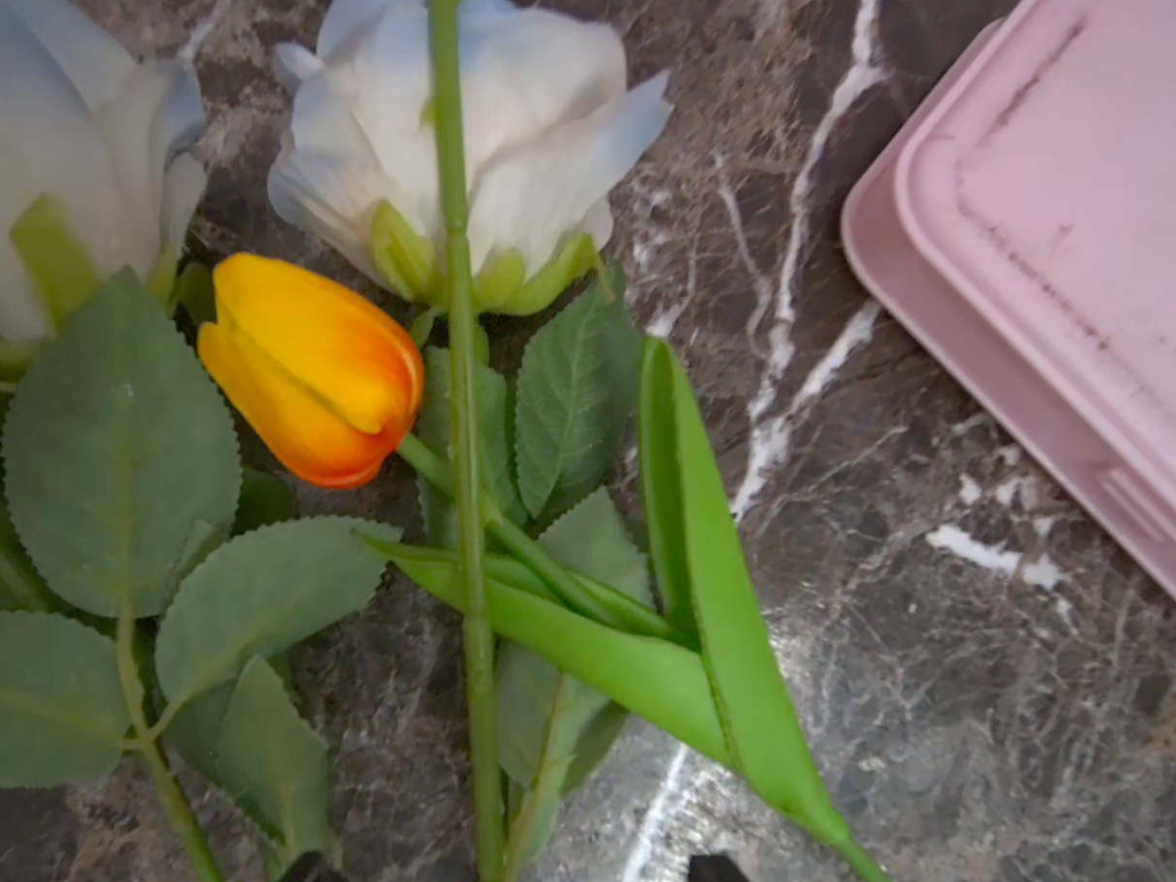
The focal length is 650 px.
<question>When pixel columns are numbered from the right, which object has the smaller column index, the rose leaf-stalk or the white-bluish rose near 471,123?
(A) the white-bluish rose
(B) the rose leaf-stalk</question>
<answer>(A)</answer>
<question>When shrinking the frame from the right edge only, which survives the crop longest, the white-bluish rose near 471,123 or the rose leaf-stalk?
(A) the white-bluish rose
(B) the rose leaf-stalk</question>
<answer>(B)</answer>
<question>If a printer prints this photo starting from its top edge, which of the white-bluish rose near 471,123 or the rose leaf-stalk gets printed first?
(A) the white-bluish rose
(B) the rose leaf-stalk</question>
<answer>(A)</answer>
